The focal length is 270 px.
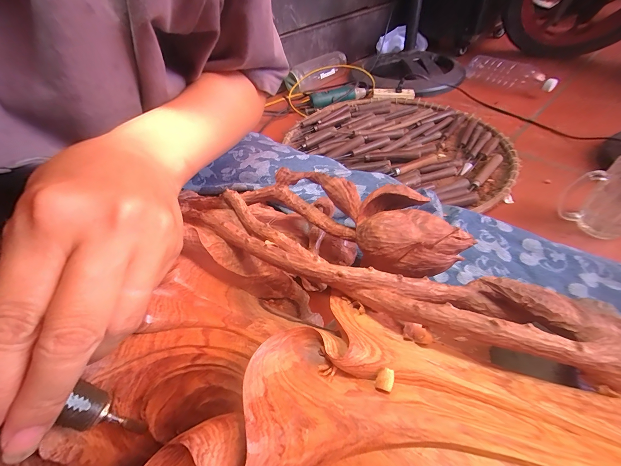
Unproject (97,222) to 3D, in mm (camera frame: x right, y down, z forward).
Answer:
(-81, -4, 101)

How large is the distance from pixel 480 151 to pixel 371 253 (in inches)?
22.71

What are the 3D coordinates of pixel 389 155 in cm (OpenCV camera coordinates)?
(16.5, -16.2, 56.4)

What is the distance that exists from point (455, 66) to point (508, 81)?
0.545 feet

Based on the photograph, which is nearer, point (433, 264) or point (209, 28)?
point (433, 264)

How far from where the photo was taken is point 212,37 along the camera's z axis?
0.197m

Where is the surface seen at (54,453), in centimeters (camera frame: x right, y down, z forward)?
(-11.2, 9.6, 11.7)

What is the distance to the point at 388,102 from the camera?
0.799m

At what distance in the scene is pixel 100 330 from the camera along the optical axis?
4.10 inches

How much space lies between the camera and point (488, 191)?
0.519 metres

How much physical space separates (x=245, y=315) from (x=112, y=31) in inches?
7.36

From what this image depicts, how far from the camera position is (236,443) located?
9.9 cm

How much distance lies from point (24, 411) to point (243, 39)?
25.6 centimetres

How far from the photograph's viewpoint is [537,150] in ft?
1.953

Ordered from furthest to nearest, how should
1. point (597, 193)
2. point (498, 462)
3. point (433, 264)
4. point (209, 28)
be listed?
point (597, 193) → point (209, 28) → point (433, 264) → point (498, 462)

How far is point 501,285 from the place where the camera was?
4.92 inches

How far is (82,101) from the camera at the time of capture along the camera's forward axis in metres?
0.166

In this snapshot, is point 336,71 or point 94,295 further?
point 336,71

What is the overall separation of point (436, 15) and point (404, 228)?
48.57 inches

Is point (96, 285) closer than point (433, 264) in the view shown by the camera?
Yes

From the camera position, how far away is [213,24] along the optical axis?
0.187 m

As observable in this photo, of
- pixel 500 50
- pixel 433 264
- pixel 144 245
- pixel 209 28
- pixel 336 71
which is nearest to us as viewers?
pixel 144 245

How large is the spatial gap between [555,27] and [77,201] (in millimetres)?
1188
